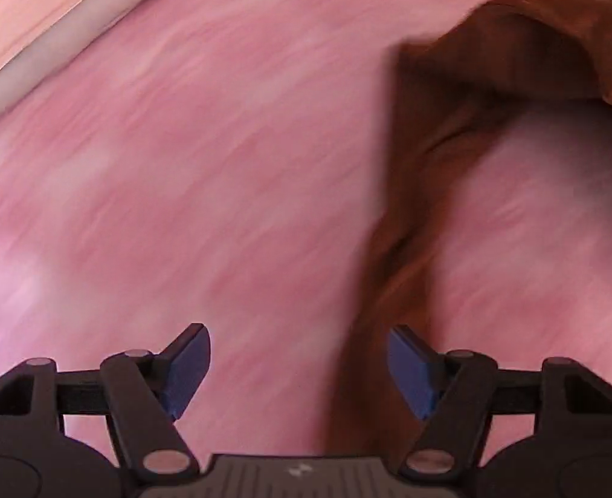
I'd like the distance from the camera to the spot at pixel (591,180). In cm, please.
about 31.7 cm

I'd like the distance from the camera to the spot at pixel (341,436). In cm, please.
about 25.3 cm

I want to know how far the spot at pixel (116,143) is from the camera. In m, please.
about 0.383 m

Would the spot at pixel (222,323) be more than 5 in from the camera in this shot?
yes

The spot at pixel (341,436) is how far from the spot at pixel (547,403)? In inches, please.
about 7.8 in

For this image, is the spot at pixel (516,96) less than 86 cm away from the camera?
yes

